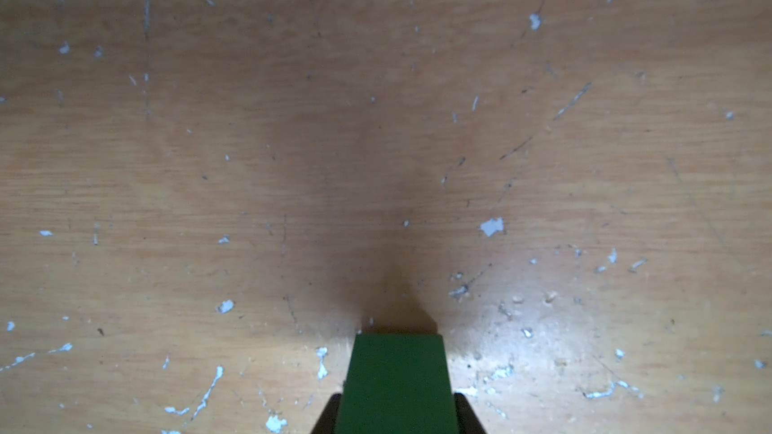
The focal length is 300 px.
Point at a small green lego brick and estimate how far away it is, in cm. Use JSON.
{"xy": [397, 422], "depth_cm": 7.5}
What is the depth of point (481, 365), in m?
0.112
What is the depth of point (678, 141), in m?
0.088
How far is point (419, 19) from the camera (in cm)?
8.5
